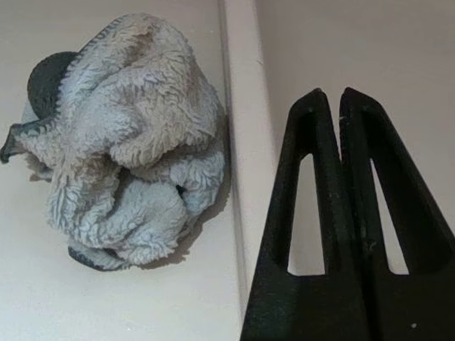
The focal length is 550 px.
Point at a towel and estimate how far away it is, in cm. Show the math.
Location: (124, 139)
Opposite edges: (57, 228), (200, 68)
Apparent span = sqrt((200 - 57)^2 + (228 - 68)^2) = 215 px
Real span ≈ 8.7 cm
Depth = focal length * real span / apparent span = 550 * 8.7 / 215 = 22.3 cm
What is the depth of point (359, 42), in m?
0.37
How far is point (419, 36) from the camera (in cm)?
38.4
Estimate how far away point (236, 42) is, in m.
0.26
